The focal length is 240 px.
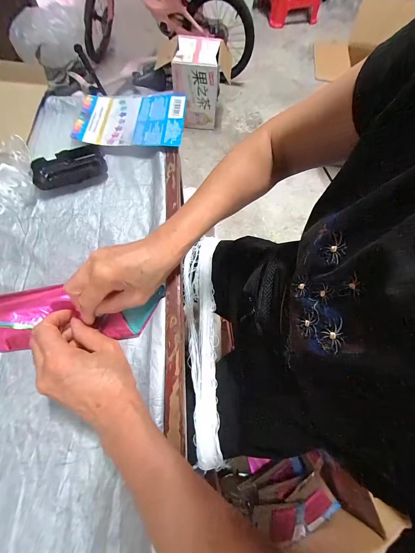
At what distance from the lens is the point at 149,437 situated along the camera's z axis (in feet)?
0.720

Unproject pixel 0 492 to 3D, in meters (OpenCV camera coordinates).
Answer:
(-0.215, 0.224, 0.247)

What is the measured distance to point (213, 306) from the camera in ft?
1.667

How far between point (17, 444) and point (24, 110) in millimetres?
524

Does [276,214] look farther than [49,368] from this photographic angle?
Yes

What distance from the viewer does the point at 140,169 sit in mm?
400

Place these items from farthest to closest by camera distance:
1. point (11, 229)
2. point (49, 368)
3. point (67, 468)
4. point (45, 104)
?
1. point (45, 104)
2. point (11, 229)
3. point (67, 468)
4. point (49, 368)

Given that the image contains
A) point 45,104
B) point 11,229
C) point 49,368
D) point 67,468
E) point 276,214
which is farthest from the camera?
point 276,214

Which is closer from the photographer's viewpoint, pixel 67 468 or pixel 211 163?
pixel 67 468

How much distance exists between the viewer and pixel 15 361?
295 millimetres

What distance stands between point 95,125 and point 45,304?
0.314 metres

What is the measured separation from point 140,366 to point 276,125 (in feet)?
1.160

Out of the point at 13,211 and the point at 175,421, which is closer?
the point at 175,421

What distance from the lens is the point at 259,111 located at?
4.886ft

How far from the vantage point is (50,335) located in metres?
0.246

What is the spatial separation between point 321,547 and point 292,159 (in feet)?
3.158

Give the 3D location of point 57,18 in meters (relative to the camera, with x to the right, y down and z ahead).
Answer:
(-0.769, -1.319, 1.230)

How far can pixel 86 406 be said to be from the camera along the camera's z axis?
0.756ft

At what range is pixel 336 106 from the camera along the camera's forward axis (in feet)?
0.907

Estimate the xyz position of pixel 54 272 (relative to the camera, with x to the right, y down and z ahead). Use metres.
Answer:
(-0.215, -0.006, 0.337)

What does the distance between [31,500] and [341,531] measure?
2.784 ft

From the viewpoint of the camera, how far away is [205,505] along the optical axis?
199 mm

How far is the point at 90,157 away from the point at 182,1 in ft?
4.650
